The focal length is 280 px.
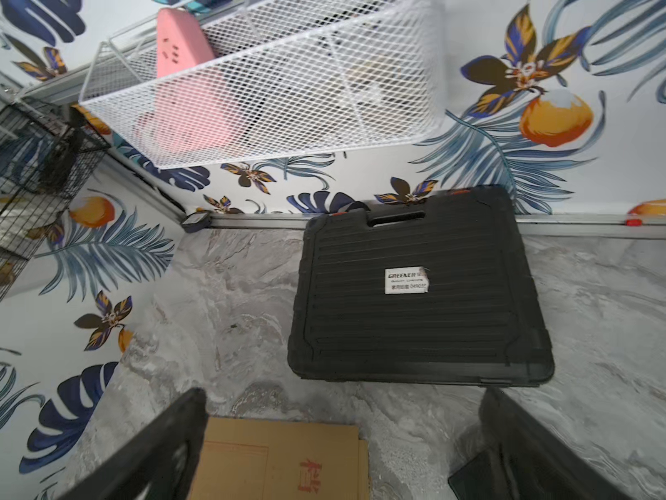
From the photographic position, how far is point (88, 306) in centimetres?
69.9

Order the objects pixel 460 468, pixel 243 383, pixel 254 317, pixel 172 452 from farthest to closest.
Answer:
1. pixel 254 317
2. pixel 243 383
3. pixel 460 468
4. pixel 172 452

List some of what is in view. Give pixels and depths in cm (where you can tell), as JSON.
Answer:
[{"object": "ribbed black case", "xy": [420, 294], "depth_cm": 42.2}, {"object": "white mesh basket", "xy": [282, 129]}]

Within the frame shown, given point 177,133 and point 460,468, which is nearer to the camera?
point 177,133

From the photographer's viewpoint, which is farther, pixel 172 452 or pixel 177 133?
pixel 177 133

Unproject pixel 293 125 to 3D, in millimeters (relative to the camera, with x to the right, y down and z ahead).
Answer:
(-38, -114, 274)

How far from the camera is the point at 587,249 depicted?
42.8 centimetres

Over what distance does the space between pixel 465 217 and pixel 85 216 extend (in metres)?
0.83

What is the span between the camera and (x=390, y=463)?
0.40 meters

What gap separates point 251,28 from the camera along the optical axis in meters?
0.30

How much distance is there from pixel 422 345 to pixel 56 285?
0.78 m

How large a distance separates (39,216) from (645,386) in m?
0.93

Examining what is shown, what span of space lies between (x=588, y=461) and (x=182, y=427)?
470mm

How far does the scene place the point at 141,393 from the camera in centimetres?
63.3

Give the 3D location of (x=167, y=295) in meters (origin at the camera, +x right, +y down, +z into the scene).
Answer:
(-0.429, 0.109, 0.751)

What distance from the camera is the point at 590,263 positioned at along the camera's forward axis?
41.9 centimetres

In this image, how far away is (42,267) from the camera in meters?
0.62

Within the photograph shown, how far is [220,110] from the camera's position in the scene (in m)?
0.30
